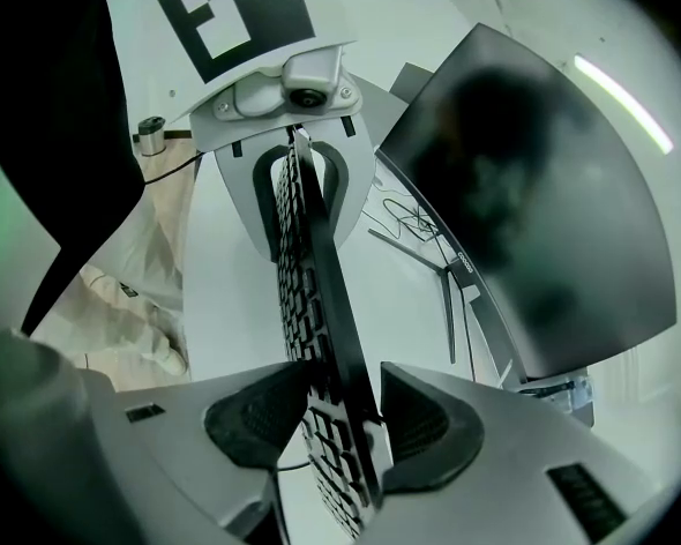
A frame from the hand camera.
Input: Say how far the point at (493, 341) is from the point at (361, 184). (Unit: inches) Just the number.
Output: 21.1
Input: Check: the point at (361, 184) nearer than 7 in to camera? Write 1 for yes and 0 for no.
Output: 1
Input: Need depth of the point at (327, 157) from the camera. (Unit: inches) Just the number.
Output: 4.3
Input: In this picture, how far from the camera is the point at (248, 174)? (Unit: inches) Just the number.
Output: 3.7
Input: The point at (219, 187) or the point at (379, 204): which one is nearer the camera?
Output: point at (219, 187)
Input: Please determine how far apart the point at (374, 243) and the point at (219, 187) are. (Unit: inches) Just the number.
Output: 12.2
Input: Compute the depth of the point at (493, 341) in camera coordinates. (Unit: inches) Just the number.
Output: 14.3
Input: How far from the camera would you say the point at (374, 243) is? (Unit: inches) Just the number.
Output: 14.1
